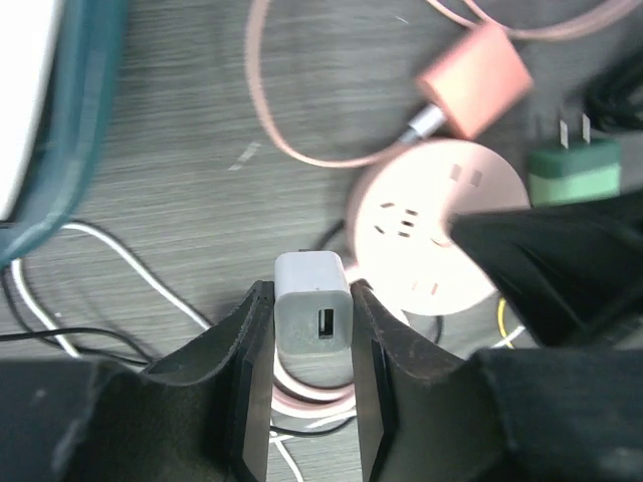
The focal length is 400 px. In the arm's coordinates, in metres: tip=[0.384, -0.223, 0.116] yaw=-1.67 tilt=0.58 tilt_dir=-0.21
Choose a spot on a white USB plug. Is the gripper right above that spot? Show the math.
White USB plug: pixel (313, 301)
Going straight down, the gripper lands at: (313, 291)
Offset right in the picture: about -0.001 m
Offset up in the picture: about 0.005 m, after correcting for the viewing angle (in raw pixels, the point is below the landing spot)
Picture right, in the arm's axes = (cos(yaw), sin(yaw)) = (cos(-1.67), sin(-1.67)) = (-0.099, -0.995)
Picture up, in the arm's axes = (-sin(yaw), cos(yaw)) = (0.995, -0.099)
Move = offset right * picture right + offset up * picture up = -0.001 * (-0.099, -0.995) + 0.005 * (0.995, -0.099) = (0.005, 0.001) m
Target = tip + move = (0.384, -0.223) + (0.005, 0.001) = (0.389, -0.222) m
Length of the move = sqrt(0.005^2 + 0.001^2) = 0.005 m
Lined up (within 0.02 m)? 0.005 < 0.02, so yes
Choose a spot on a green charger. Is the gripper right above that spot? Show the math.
Green charger: pixel (579, 171)
Going straight down, the gripper lands at: (313, 291)
Offset right in the picture: about 0.150 m
Offset up in the picture: about 0.037 m
Picture right, in the arm's axes = (cos(yaw), sin(yaw)) = (cos(-1.67), sin(-1.67)) = (-0.099, -0.995)
Picture up, in the arm's axes = (-sin(yaw), cos(yaw)) = (0.995, -0.099)
Move = offset right * picture right + offset up * picture up = 0.150 * (-0.099, -0.995) + 0.037 * (0.995, -0.099) = (0.022, -0.153) m
Target = tip + move = (0.384, -0.223) + (0.022, -0.153) = (0.406, -0.376) m
Length of the move = sqrt(0.022^2 + (-0.153)^2) = 0.155 m
Lined up (within 0.02 m)? 0.155 >= 0.02, so no
